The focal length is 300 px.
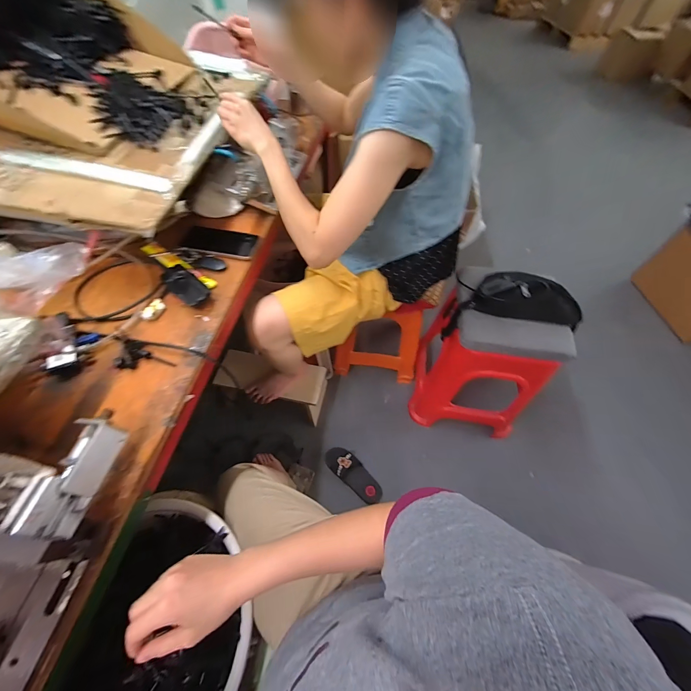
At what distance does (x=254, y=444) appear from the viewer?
1.146 meters

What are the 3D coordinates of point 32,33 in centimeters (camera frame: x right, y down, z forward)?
(-68.9, -68.5, 66.9)

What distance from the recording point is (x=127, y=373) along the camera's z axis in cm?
49.0

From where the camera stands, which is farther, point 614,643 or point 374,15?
point 374,15

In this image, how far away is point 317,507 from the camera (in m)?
0.567

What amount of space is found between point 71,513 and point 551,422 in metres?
1.513

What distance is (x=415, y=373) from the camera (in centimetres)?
121.2

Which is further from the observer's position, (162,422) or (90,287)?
(90,287)

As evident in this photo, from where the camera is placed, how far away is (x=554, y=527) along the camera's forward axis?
3.554 ft

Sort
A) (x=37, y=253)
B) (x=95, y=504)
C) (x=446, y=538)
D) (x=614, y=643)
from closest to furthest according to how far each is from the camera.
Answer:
(x=614, y=643)
(x=446, y=538)
(x=95, y=504)
(x=37, y=253)

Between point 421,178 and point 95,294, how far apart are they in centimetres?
65.1

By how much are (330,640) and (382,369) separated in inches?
40.77

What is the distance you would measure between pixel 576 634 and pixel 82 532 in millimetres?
477

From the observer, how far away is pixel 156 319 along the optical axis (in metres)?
0.555

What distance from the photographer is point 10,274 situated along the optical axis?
0.497 metres

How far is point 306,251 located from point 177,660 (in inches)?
25.48

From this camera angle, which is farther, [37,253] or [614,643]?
[37,253]

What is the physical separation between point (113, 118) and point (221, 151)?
206 mm

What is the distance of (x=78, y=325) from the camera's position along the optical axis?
0.524 metres

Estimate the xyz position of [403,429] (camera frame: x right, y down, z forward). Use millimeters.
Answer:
(228, 329, 1199)

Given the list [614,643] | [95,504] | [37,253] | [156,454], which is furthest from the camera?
[37,253]

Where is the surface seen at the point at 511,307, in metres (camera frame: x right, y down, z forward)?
(0.436, -0.100, 0.798)

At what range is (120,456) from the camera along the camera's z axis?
426 millimetres
